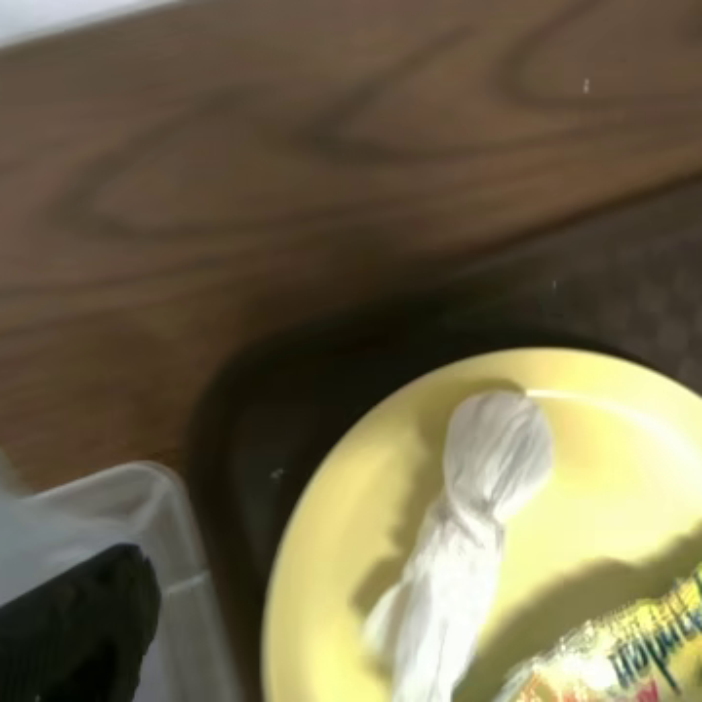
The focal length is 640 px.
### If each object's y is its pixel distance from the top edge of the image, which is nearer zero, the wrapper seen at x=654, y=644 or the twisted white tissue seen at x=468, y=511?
the twisted white tissue

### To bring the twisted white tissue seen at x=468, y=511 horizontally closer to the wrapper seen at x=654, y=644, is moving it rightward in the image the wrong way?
no

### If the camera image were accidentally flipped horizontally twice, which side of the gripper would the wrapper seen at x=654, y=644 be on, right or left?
right

